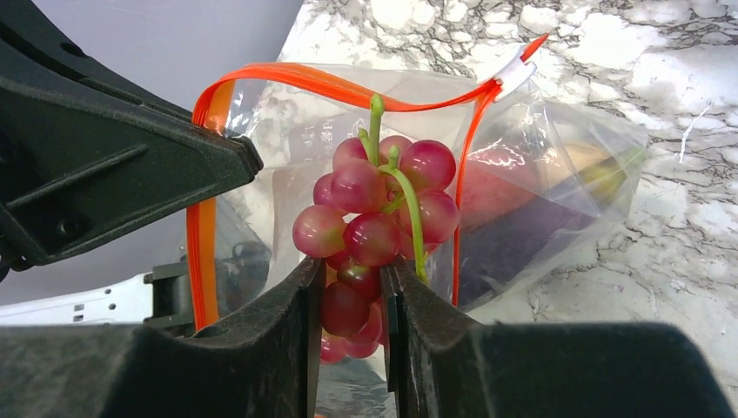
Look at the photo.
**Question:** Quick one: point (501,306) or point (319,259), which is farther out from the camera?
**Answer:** Point (501,306) is farther.

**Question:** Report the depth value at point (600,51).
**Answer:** The depth is 296 millimeters.

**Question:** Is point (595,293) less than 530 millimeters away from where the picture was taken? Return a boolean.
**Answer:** True

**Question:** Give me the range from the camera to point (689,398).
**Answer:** Depth: 30 millimeters.

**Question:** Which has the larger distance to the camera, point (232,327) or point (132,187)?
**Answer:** Point (132,187) is farther.

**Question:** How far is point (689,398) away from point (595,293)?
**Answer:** About 279 millimeters, straight-line.

